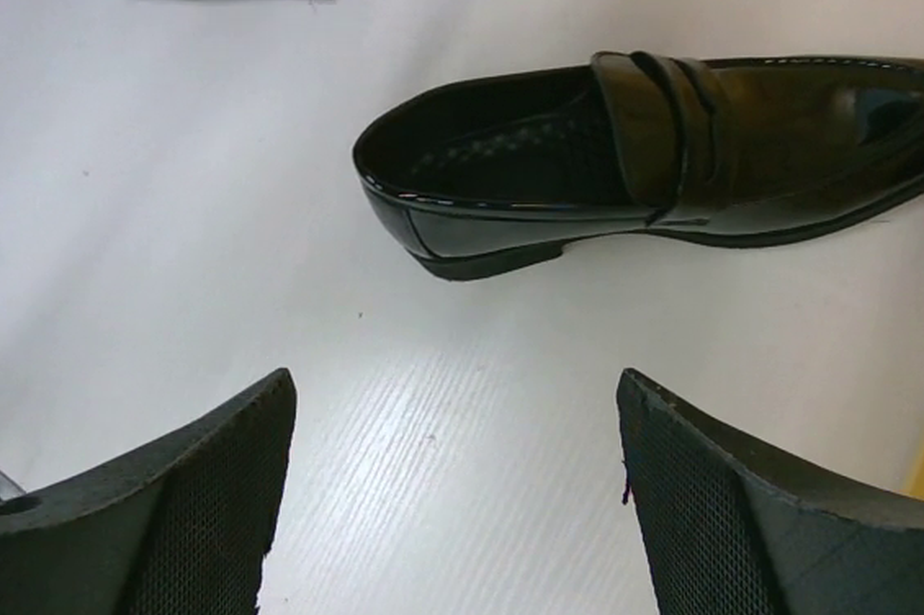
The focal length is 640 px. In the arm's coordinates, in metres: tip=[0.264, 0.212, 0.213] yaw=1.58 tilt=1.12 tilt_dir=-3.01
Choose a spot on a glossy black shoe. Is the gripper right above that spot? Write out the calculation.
Glossy black shoe: at (735, 152)
Where the gripper would land: (551, 421)
Offset right in the picture ≈ 0.094 m
Offset up in the picture ≈ 0.112 m
Picture right, in the arm's axes = (cos(yaw), sin(yaw)) = (cos(1.58), sin(1.58)) = (-0.009, 1.000)
Picture up, in the arm's axes = (-sin(yaw), cos(yaw)) = (-1.000, -0.009)
Move = offset right × picture right + offset up × picture up = 0.094 × (-0.009, 1.000) + 0.112 × (-1.000, -0.009) = (-0.113, 0.093) m
Goal = tip + move = (0.264, 0.212) + (-0.113, 0.093) = (0.151, 0.305) m
Distance to move = √((-0.113)² + 0.093²) = 0.146 m
Lined up (within 0.02 m)? 0.146 ≥ 0.02, so no
